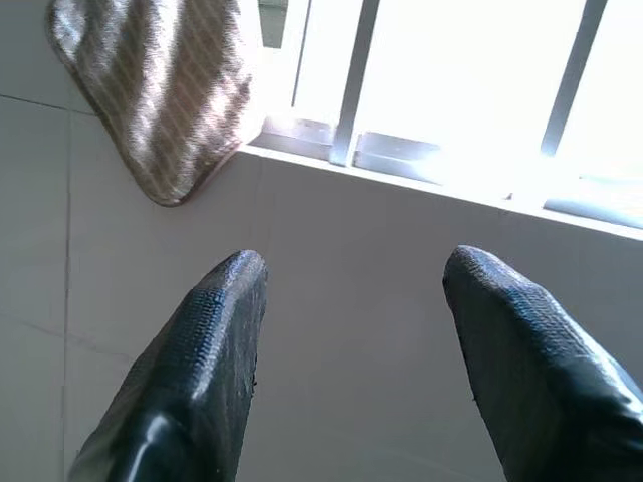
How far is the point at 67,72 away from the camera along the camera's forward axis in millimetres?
372

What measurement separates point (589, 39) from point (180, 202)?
0.361 meters

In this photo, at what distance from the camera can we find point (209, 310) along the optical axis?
0.224ft

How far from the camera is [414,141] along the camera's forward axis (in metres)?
0.399

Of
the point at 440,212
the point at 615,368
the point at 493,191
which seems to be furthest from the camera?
the point at 493,191

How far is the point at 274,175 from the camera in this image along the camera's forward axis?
13.66 inches

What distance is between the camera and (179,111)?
1.149 ft

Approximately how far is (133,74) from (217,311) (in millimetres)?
350

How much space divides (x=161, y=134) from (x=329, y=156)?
5.92 inches

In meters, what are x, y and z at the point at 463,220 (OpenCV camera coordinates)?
(0.111, -0.012, 0.319)

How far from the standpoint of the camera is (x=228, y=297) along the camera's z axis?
7.2 centimetres

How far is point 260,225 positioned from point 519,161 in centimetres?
23.7

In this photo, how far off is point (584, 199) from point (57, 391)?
1.900ft

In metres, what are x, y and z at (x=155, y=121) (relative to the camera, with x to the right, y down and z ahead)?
(-0.144, -0.099, 0.351)

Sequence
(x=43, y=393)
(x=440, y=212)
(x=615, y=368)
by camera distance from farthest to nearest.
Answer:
(x=43, y=393)
(x=440, y=212)
(x=615, y=368)

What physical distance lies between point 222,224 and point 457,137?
9.68 inches

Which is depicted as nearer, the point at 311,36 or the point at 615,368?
the point at 615,368

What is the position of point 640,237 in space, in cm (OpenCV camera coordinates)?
(23.3, 0.1, 29.6)

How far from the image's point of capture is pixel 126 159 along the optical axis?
35.3 centimetres

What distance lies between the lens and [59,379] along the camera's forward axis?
0.452m

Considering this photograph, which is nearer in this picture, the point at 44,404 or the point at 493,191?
the point at 493,191

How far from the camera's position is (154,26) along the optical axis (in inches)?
13.64

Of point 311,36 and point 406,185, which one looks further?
point 311,36
